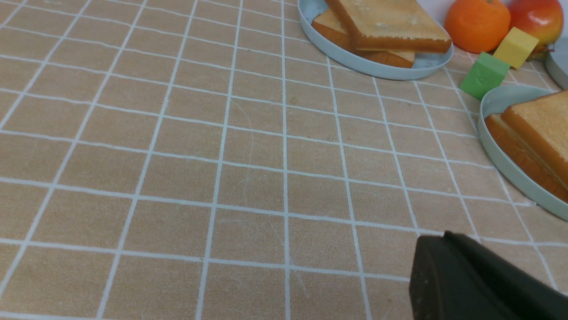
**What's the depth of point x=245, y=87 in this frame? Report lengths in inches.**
15.3 in

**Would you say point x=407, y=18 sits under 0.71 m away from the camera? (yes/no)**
yes

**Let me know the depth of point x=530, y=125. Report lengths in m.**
0.355 m

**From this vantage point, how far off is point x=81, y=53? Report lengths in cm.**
36.5 cm

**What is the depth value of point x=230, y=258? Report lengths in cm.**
24.9 cm

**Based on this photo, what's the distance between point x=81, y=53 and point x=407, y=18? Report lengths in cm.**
33.1 cm

